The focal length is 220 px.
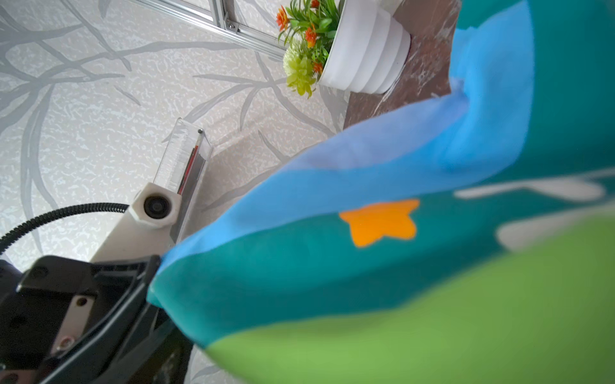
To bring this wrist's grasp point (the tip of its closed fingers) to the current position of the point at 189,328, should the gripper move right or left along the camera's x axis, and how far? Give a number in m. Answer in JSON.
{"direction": "left", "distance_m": 0.031}

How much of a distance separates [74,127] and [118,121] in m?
0.10

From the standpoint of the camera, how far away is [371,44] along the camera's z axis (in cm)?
30.9

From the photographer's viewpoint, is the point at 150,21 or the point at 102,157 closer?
the point at 102,157

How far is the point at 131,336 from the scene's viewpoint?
0.11 meters

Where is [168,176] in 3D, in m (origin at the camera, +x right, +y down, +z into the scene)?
(-0.268, -0.033, 0.444)

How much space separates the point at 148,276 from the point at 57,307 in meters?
0.08

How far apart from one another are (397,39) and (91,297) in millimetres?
427

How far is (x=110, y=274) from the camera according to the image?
124 millimetres

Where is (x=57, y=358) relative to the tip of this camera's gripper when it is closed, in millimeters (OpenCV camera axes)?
(-123, 28, 16)

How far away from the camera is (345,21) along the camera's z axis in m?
0.29

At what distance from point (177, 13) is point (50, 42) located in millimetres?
308

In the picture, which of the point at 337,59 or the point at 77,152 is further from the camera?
the point at 77,152

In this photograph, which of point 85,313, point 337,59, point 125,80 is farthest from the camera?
point 125,80

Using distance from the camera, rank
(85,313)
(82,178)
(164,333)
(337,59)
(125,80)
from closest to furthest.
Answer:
1. (164,333)
2. (85,313)
3. (337,59)
4. (82,178)
5. (125,80)

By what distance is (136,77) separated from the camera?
564 mm

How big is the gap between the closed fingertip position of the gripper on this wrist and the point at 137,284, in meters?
0.08

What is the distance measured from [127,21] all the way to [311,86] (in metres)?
0.58

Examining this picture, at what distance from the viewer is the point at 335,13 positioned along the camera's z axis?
1.000 feet

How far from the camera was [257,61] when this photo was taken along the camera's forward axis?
0.63 m

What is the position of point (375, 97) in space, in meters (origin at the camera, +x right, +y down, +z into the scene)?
(0.144, -0.171, 0.411)

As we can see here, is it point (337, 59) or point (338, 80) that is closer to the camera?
point (337, 59)

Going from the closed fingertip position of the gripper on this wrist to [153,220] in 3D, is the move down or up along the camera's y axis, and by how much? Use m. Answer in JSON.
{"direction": "up", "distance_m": 0.030}

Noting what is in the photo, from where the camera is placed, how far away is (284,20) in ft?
1.04

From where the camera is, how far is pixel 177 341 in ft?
0.26

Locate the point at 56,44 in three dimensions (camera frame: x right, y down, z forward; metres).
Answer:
(-0.602, -0.348, 0.537)

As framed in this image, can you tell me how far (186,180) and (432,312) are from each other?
49.1cm
